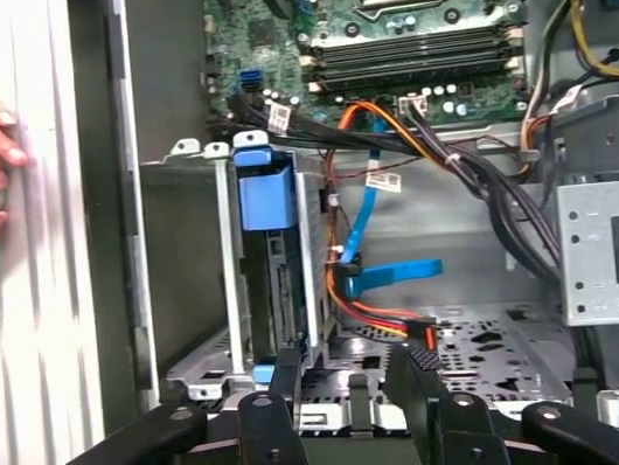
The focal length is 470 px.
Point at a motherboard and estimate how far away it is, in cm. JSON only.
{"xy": [339, 4], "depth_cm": 36.2}
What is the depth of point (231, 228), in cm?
23.4
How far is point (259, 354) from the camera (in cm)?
23.3
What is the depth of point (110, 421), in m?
0.222
